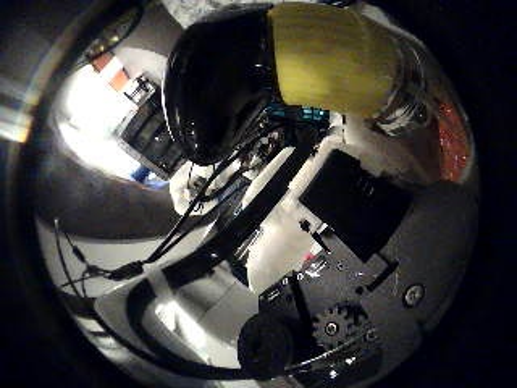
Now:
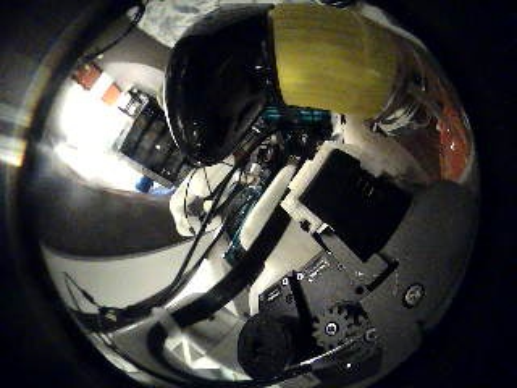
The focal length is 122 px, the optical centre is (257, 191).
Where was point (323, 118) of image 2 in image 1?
[323, 117]
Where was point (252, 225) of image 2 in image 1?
[257, 187]
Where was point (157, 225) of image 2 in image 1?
[149, 215]
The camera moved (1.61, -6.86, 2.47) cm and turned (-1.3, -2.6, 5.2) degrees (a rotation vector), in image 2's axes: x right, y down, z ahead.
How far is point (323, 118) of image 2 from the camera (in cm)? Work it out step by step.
Same point in image 1: (323, 117)
Lens distortion: too large to triangulate
Estimated depth ≈ 34.0 cm
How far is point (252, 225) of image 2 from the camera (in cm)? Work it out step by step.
Same point in image 1: (257, 187)
Lens distortion: small
Without the rotation = (257, 187) rotated by (1.3, 2.6, -5.2) degrees = (262, 184)
Shift in y = 184 − 225 = -41 px
Pixels from centre = 184 − 191 = -7 px
Depth = (focal length × move down − pixels from centre × move ahead) / shift = (122 × (-6.86) − (-7) × 2.47) / (-41) = (-836.92 − (-17.29)) / (-41) = -819.63 / (-41) = 20.0 cm
